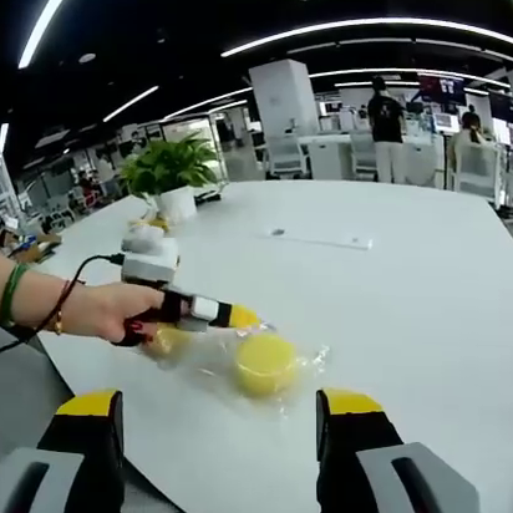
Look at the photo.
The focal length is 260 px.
Q1. 5 centimetres wide hole, the round yellow block pass or not
A1. No

Q2. I want to know how far the round yellow block is from the camera.
A2. 29.5 centimetres, roughly.

Q3. How far into the scene is the bench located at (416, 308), counting from the camera?
A3. Around 33.2 centimetres.

